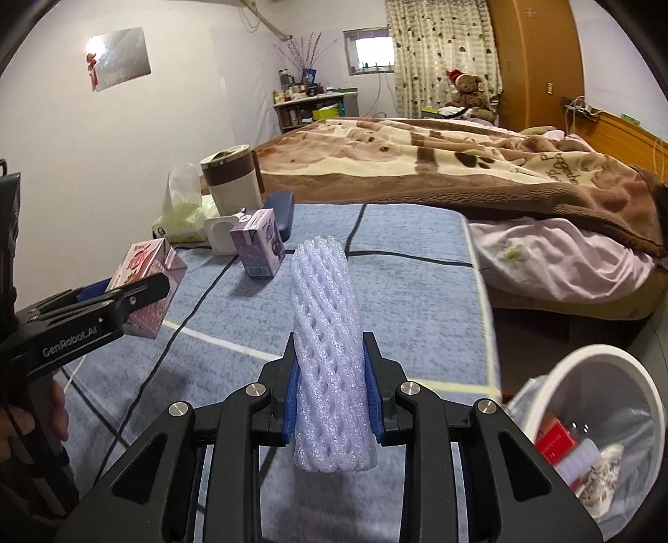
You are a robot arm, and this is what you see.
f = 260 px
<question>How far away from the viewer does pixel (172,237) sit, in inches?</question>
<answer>16.5</answer>
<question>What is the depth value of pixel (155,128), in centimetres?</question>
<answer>104.7</answer>
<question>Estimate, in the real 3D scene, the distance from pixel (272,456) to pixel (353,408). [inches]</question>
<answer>4.8</answer>
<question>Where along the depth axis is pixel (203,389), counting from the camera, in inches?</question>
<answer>7.9</answer>
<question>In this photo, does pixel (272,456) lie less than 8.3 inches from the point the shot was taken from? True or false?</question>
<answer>true</answer>
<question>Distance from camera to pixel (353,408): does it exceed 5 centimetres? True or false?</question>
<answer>true</answer>
